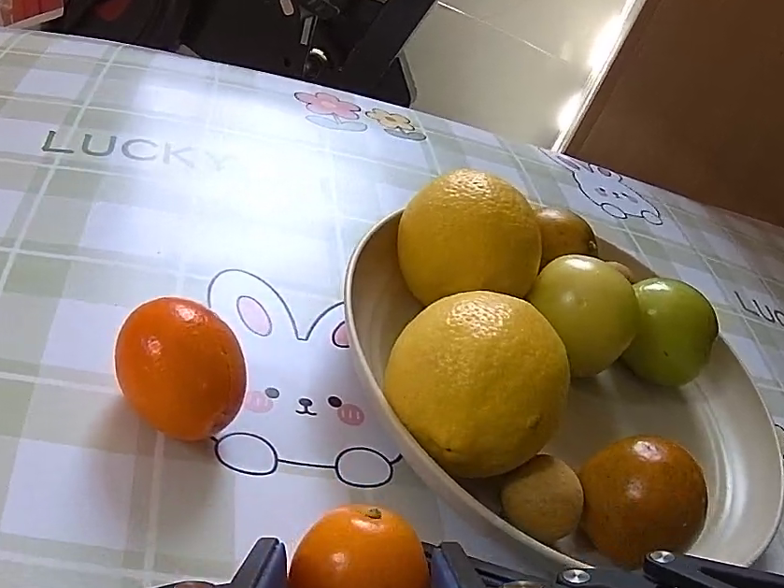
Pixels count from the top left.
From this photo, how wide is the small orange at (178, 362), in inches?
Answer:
1.6 in.
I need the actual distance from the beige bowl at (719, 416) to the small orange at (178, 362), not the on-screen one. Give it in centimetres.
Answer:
23.1 cm.
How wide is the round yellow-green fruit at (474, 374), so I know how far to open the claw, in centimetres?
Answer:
5.2 cm.
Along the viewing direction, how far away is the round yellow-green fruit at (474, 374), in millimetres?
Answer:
187 mm.
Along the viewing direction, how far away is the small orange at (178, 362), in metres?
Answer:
0.186 m.
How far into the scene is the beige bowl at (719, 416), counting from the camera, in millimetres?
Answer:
282 mm.
